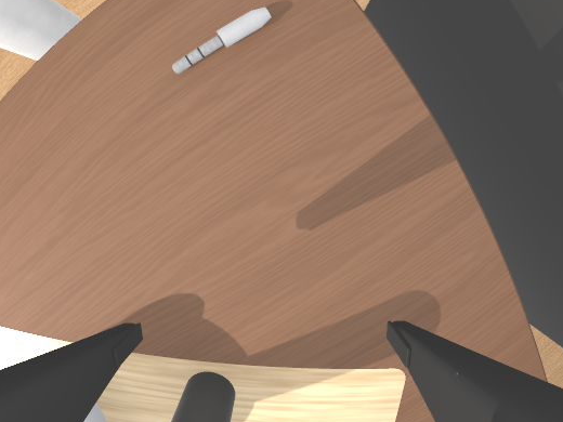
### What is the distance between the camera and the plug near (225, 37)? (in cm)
17.7 cm

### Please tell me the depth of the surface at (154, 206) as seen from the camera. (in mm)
199 mm

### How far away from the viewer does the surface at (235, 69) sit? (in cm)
18.9 cm

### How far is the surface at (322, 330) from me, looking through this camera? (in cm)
20.9 cm

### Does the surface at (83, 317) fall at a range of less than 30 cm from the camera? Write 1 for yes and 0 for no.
1

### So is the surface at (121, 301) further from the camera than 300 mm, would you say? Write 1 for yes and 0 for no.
0

